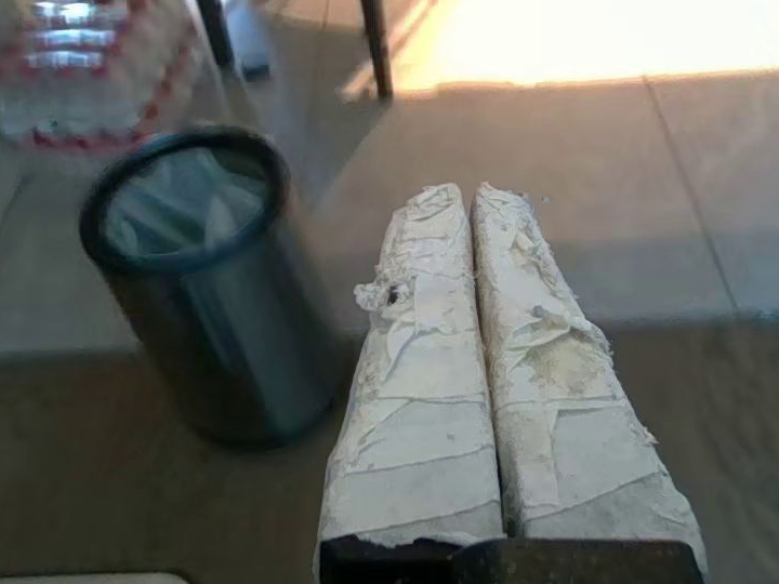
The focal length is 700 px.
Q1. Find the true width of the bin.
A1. 186 millimetres.

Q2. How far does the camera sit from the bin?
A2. 770 millimetres.

